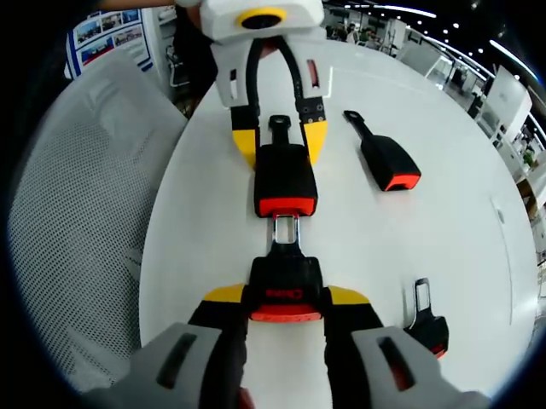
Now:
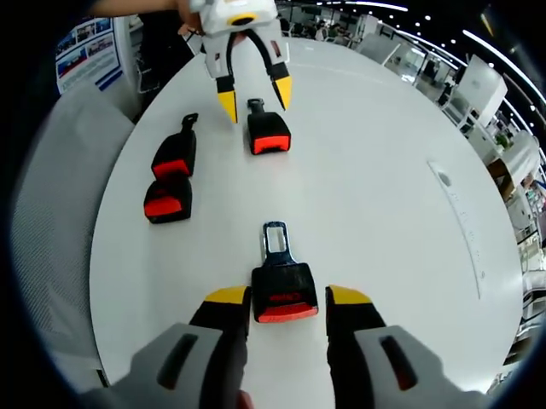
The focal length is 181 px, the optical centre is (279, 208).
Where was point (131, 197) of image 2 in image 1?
[211, 232]
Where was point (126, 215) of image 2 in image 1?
[206, 261]
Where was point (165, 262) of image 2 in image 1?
[295, 336]
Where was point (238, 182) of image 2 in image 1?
[375, 228]
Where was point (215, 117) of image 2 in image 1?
hidden
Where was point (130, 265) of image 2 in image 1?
hidden
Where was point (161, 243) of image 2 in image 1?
hidden
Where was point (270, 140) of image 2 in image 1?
[405, 179]
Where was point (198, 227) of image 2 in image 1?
hidden
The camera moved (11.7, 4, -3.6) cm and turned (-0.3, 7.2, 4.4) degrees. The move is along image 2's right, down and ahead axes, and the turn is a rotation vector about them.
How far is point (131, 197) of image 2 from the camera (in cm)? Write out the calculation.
Same point in image 1: (211, 232)
Lens distortion: too large to triangulate
Estimated depth ≈ 17.7 cm
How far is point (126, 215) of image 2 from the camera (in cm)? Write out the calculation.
Same point in image 1: (206, 261)
Lens distortion: too large to triangulate
Estimated depth ≈ 16.5 cm
